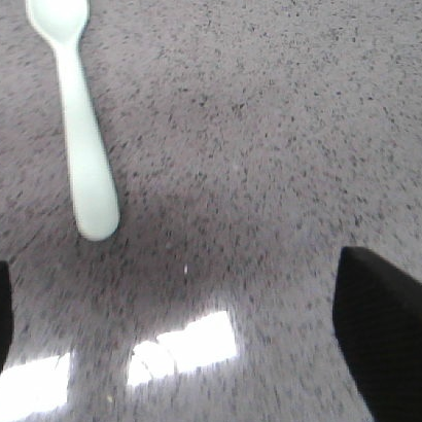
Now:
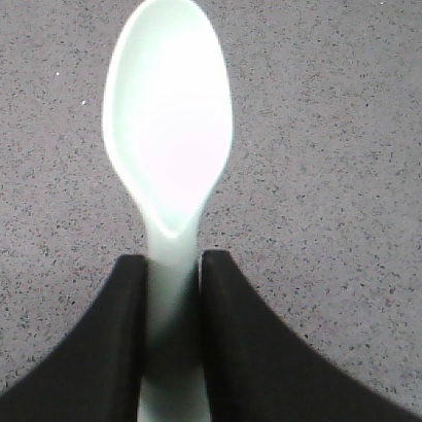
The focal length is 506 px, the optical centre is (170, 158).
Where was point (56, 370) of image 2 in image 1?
on the gripper
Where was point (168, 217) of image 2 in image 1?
moved
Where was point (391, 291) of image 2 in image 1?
[356, 221]
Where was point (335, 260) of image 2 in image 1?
[285, 190]
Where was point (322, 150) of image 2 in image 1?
[265, 35]
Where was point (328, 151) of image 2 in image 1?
[273, 35]
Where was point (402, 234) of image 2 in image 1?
[370, 142]
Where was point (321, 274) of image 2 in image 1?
[268, 211]
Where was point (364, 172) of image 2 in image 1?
[321, 60]
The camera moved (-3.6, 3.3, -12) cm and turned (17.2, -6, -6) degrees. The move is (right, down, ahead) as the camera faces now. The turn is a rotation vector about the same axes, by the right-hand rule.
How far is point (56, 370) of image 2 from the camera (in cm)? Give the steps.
In image 1: it moves with the camera, so can't triangulate
Depth by eye ~ 7.2 cm
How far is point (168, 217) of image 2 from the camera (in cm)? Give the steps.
In image 1: it moved, so can't triangulate
Depth by eye ~ 12.5 cm
